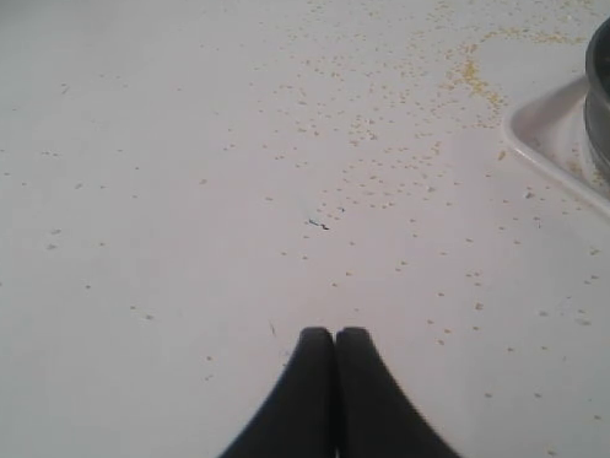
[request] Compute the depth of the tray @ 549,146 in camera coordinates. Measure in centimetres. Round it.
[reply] Maybe 34 centimetres.
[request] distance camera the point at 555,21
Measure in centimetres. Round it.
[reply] The camera is 44 centimetres from the point at 555,21.
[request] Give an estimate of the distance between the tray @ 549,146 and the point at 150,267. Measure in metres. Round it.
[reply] It comes to 0.23 metres.
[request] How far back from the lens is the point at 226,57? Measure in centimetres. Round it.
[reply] 47 centimetres or so.
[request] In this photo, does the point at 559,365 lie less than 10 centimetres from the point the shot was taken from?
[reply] No
